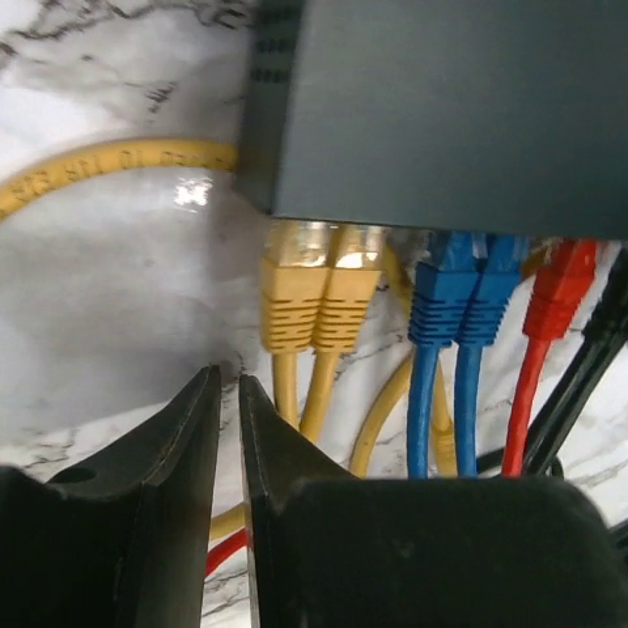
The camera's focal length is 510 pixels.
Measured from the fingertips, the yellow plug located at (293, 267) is 2 inches away.
